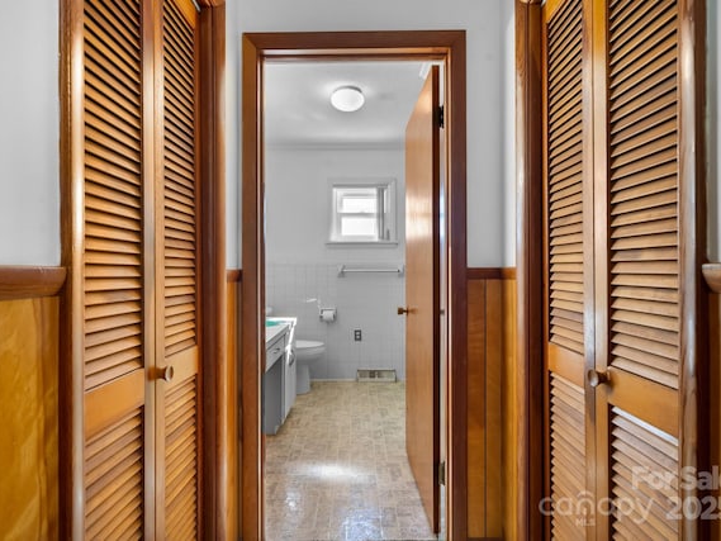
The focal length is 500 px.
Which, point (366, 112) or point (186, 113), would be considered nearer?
point (186, 113)

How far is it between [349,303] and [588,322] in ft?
11.7

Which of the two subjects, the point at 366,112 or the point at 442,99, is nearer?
the point at 442,99

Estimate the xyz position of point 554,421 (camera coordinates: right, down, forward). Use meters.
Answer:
(0.58, 0.45, 1.49)

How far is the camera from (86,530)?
0.90 metres

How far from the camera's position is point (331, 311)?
4612 mm

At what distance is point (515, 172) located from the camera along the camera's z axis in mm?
1662

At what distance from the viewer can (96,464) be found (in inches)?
36.8

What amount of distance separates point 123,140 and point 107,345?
424mm

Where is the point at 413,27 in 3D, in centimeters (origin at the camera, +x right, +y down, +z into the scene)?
(19, -89, 182)

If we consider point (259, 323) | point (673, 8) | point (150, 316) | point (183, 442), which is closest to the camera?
point (673, 8)

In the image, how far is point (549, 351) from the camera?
1.50 metres

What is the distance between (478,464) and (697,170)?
1354 millimetres

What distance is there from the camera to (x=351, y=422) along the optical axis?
343 centimetres

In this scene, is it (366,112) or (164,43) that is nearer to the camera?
(164,43)

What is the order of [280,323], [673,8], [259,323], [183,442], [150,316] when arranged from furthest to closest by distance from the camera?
[280,323]
[259,323]
[183,442]
[150,316]
[673,8]

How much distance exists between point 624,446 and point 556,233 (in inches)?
24.3

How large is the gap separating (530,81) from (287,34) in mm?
876

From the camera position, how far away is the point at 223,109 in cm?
162

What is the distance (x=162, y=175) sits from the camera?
48.7 inches

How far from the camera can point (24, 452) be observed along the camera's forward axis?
0.69 meters

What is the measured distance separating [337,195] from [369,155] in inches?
18.9

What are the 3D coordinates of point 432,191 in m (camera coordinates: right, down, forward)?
(0.30, -0.32, 2.04)
